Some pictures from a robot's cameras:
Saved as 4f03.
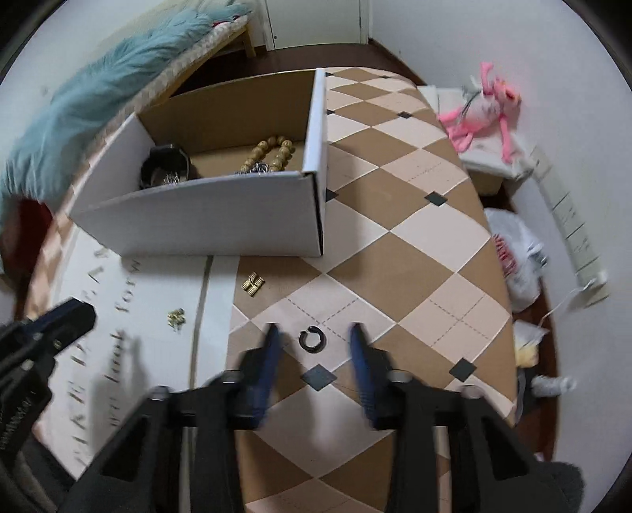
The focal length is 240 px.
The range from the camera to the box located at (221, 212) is 10.9 cm.
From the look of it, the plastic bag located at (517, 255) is 40.0 cm from the camera.
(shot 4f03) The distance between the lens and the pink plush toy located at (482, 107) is 47.0 cm.
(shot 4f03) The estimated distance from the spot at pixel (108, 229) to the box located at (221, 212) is 9.6 cm.
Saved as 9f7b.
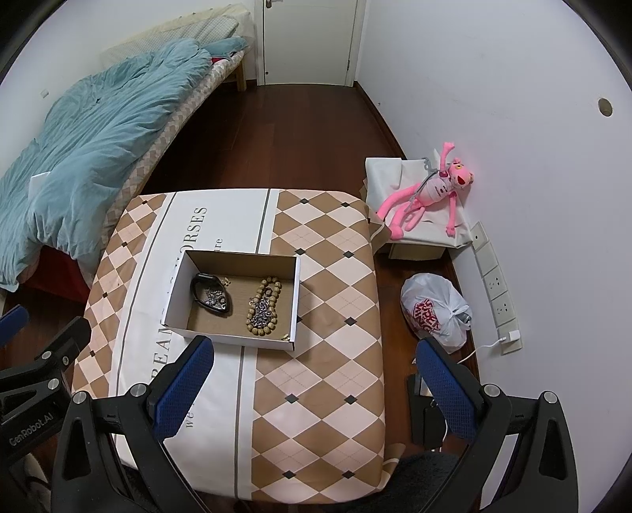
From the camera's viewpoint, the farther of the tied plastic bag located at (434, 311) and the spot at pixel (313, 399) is the tied plastic bag located at (434, 311).
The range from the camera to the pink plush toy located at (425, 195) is 79.8 cm.
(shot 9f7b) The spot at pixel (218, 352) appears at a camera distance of 33.2 cm.
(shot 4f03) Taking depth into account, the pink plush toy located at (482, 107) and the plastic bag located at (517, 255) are 45.8 cm apart.
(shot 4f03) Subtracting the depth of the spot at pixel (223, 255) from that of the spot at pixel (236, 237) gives -2.5 cm.
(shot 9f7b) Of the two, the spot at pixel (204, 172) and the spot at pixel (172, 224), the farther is the spot at pixel (204, 172).
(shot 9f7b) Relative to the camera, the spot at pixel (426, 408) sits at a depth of 65.6 cm.
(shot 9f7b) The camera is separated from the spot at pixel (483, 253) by 67.4 cm.
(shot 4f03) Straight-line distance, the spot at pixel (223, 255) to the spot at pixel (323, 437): 12.8 cm.
